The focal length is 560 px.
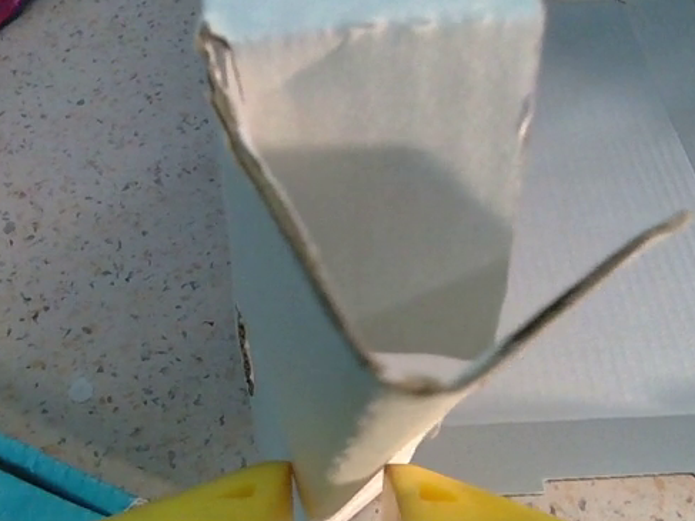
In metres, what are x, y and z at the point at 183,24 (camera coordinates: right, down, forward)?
(-0.074, -0.105, 0.251)

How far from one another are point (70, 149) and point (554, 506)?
0.207 metres

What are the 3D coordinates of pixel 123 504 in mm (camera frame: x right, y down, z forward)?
(-50, 55, 120)

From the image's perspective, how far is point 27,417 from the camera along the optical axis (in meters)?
0.159

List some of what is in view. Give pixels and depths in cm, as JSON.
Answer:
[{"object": "paper box", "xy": [373, 164], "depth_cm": 5.4}]

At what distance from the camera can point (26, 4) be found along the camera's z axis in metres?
0.258

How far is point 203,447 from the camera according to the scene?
15.5 cm

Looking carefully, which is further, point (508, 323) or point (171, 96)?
point (171, 96)

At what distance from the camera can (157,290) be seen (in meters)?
0.181

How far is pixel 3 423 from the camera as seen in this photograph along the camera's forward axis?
0.158 m

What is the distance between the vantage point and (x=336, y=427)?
73 mm

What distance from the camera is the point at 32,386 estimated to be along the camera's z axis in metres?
0.164

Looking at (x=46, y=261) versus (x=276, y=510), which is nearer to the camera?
(x=276, y=510)

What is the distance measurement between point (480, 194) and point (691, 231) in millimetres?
174

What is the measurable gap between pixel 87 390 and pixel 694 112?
9.60 inches

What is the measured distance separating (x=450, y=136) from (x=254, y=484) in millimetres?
56

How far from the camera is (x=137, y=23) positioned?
0.252 metres
